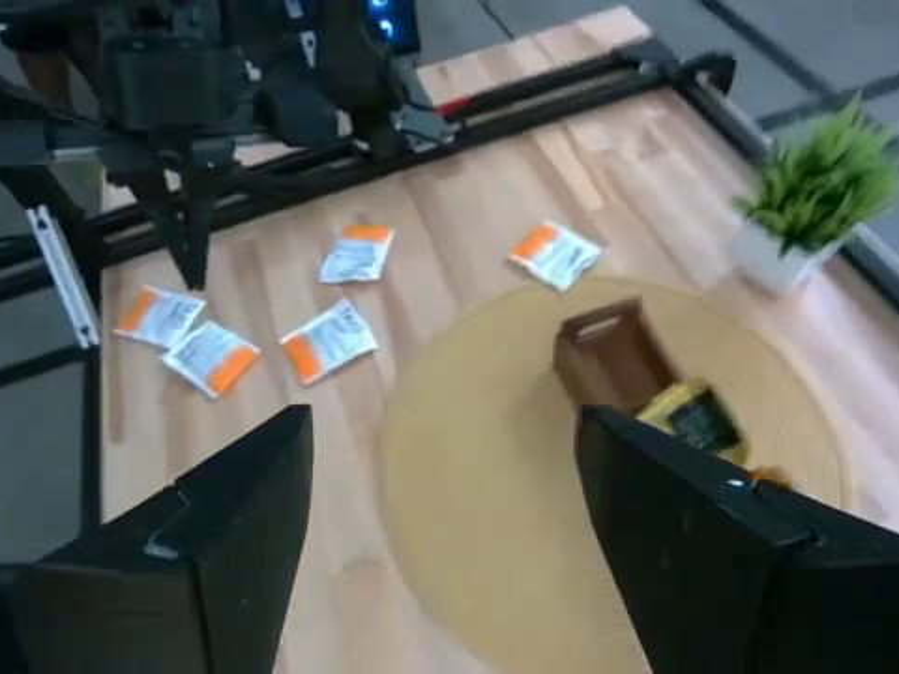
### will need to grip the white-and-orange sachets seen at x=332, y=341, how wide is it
3.3 inches

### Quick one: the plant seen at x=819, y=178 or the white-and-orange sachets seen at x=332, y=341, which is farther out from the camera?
the white-and-orange sachets

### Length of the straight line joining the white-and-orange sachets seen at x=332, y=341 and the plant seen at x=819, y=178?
17.0 inches

